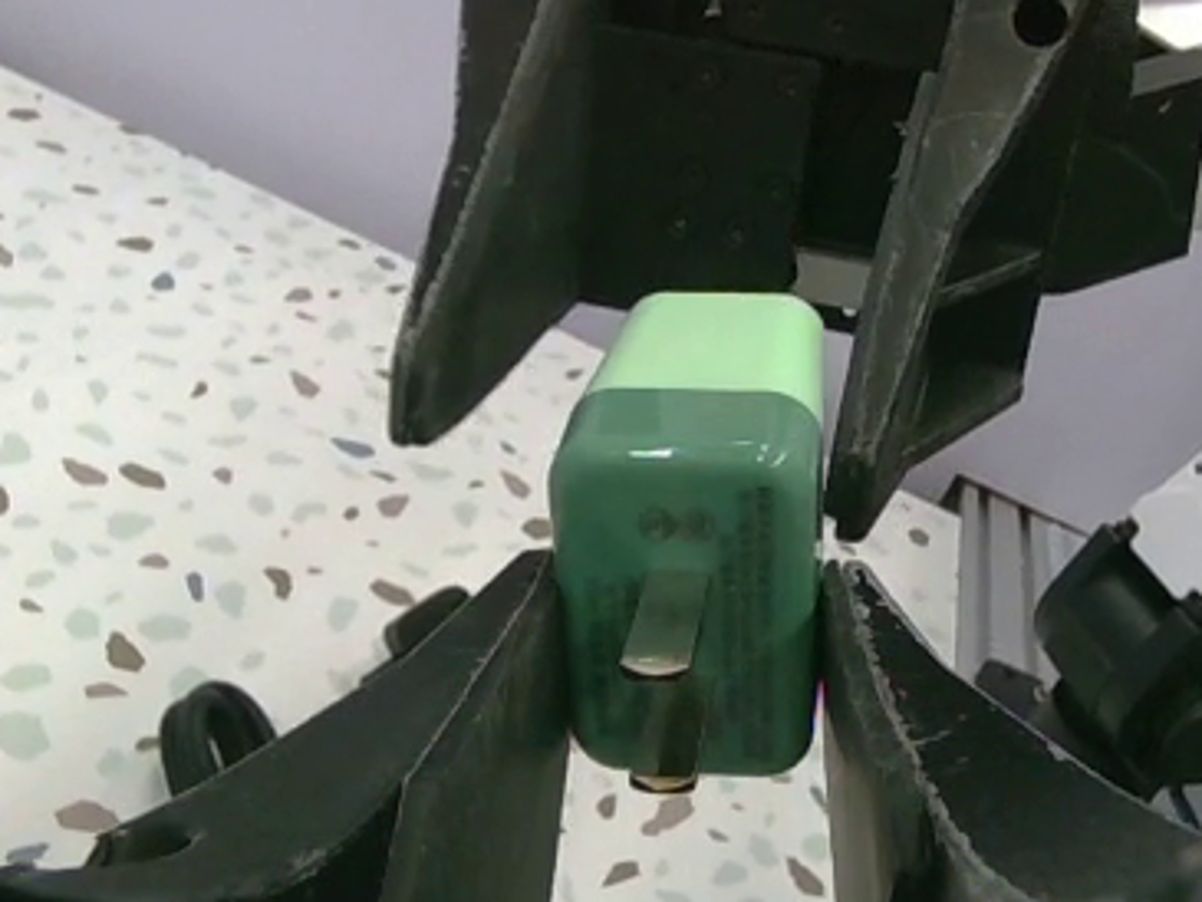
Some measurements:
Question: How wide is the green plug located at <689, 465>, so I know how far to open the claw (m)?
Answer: I'd say 0.026 m.

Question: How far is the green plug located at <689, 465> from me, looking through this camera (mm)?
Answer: It's about 124 mm away.

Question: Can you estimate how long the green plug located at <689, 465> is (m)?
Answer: About 0.057 m, I think.

